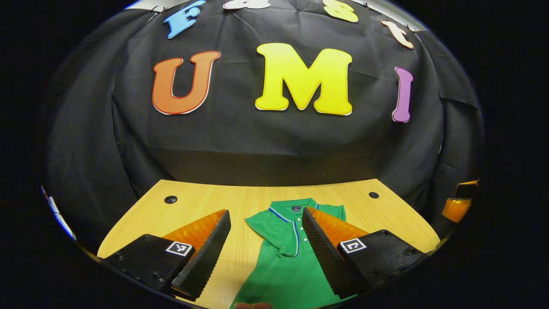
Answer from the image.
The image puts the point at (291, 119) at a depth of 391 mm.
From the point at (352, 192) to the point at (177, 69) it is 893 mm.
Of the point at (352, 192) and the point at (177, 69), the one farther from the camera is the point at (352, 192).
